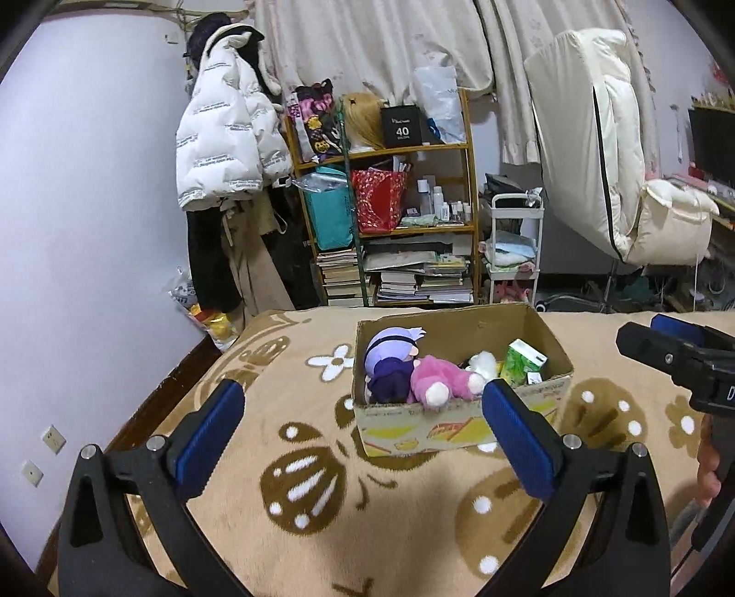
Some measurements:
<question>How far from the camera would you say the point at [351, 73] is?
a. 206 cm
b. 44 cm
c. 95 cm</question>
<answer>c. 95 cm</answer>
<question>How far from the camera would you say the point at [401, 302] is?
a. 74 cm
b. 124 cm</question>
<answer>b. 124 cm</answer>
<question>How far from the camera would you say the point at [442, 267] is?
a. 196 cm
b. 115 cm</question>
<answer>b. 115 cm</answer>
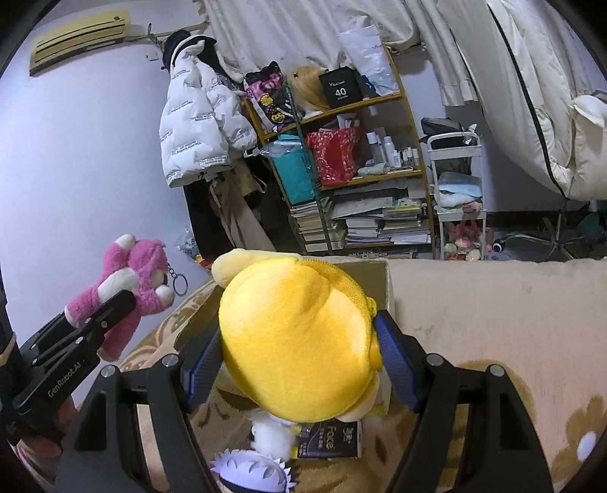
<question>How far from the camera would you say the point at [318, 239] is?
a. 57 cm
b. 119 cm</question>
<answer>b. 119 cm</answer>
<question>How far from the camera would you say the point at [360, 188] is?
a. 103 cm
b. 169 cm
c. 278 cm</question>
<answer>a. 103 cm</answer>
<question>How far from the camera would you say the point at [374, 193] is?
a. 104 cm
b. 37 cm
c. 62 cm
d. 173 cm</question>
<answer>a. 104 cm</answer>
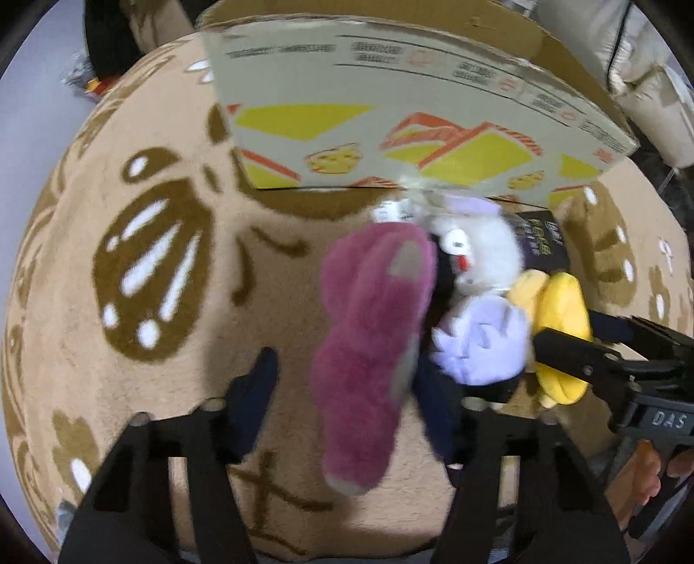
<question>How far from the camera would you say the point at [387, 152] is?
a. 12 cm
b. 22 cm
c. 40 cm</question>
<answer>a. 12 cm</answer>
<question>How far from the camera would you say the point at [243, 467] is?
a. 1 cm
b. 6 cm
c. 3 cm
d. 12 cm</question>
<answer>d. 12 cm</answer>
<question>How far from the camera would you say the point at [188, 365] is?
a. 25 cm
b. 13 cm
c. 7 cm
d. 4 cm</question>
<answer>b. 13 cm</answer>
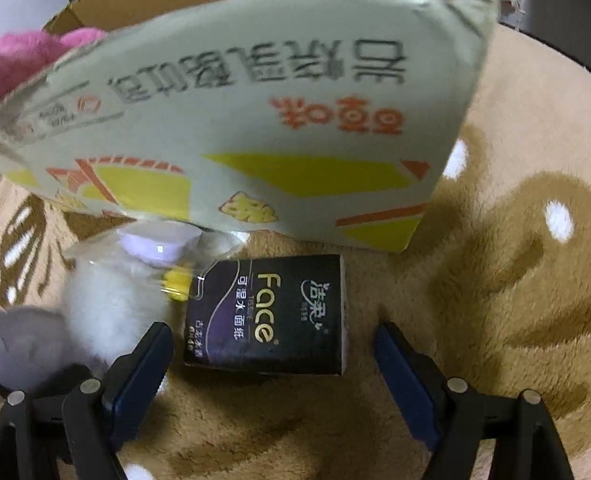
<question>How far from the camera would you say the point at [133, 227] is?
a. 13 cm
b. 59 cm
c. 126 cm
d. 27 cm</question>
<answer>a. 13 cm</answer>
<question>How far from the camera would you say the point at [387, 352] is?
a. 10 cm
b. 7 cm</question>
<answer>a. 10 cm</answer>
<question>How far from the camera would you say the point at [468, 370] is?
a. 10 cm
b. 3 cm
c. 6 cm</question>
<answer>a. 10 cm</answer>
